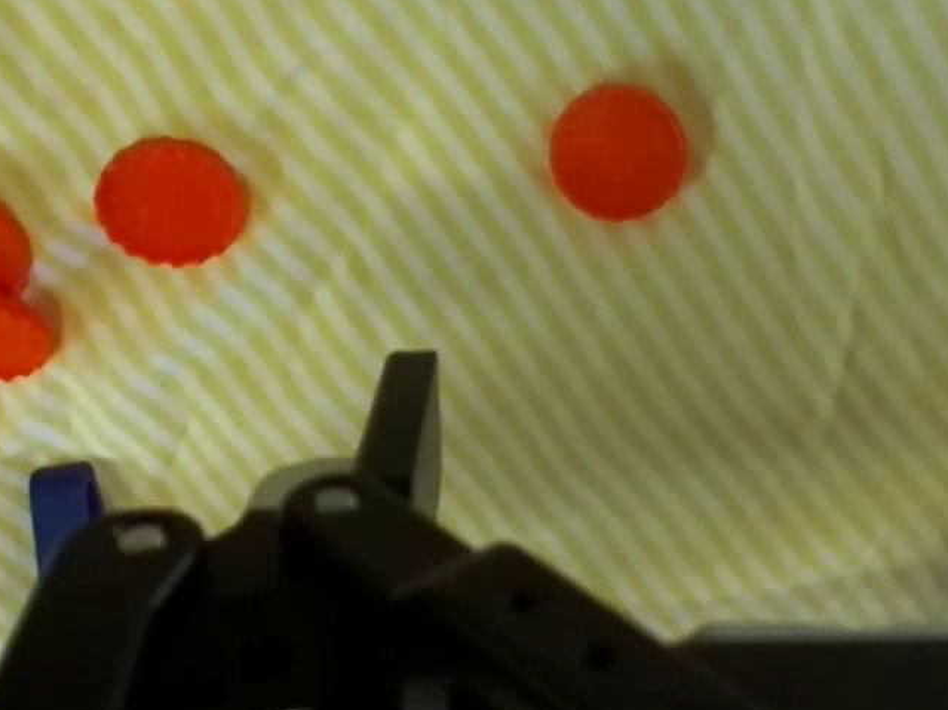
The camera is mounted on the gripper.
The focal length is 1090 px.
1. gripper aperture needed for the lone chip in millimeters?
32
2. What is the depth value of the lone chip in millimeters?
248
